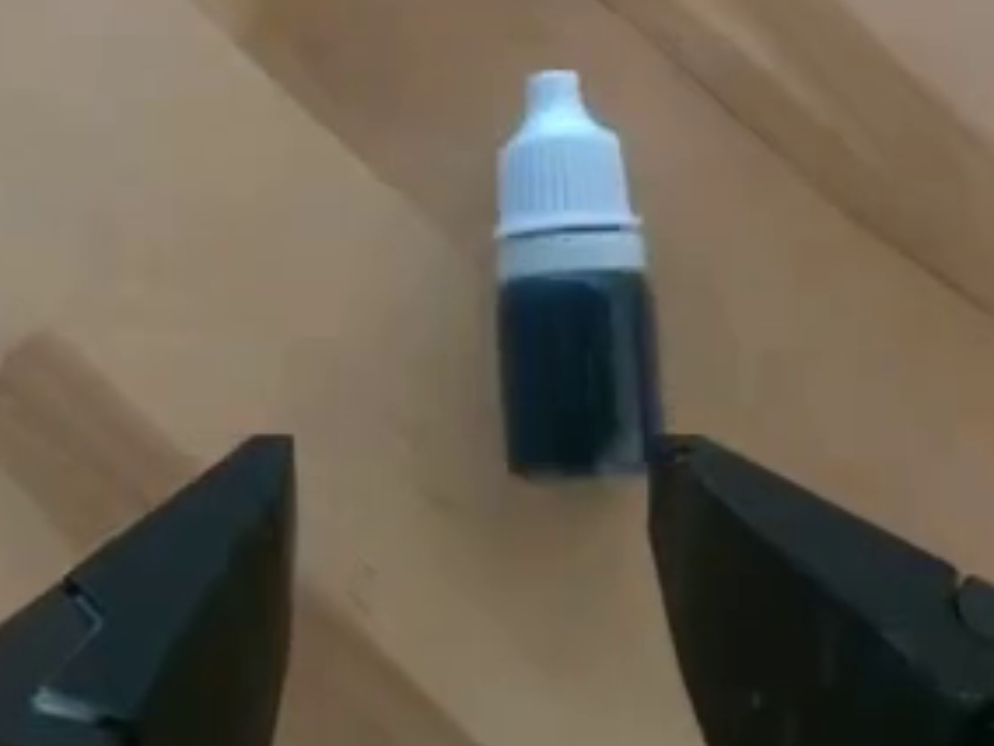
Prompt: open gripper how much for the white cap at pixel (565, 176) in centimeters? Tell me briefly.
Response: Probably around 1.4 centimeters.

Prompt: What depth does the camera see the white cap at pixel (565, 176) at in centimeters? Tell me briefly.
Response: That's 13.6 centimeters.

